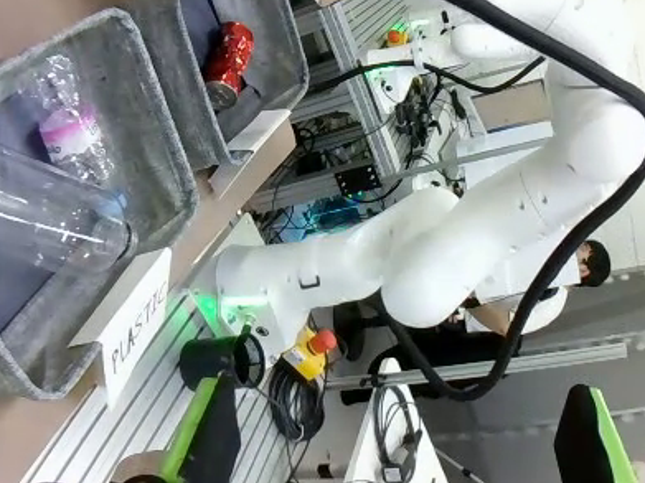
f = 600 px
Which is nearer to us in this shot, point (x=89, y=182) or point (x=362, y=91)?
Point (x=89, y=182)
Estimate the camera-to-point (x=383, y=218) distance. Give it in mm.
902 millimeters
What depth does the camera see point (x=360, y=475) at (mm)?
1049 millimeters
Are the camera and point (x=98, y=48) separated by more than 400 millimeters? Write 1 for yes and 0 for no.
1
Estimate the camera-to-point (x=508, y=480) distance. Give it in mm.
2988 millimeters
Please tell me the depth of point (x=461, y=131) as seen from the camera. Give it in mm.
2532 millimeters
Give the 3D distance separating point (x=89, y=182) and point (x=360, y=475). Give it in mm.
751 millimeters
